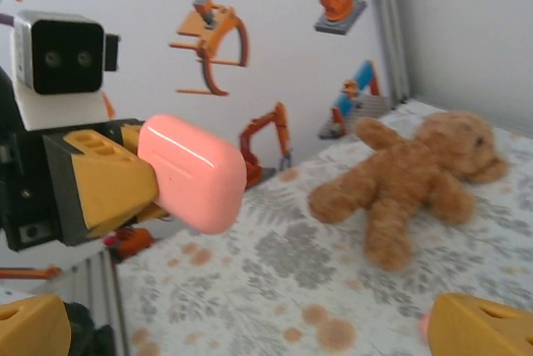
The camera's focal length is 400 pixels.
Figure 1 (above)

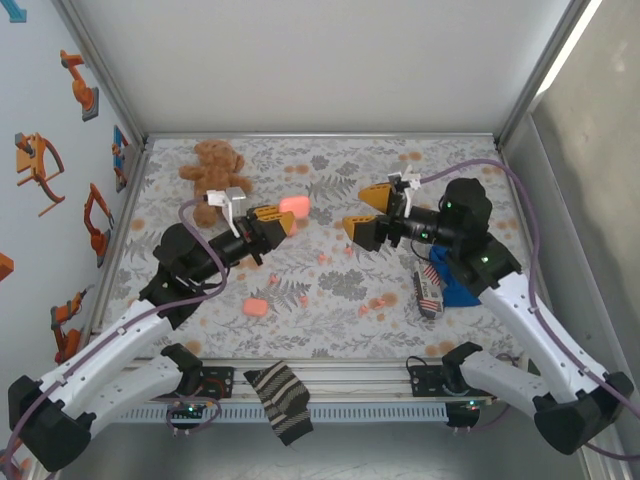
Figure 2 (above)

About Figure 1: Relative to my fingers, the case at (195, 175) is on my left.
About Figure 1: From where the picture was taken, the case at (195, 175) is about 17cm away.
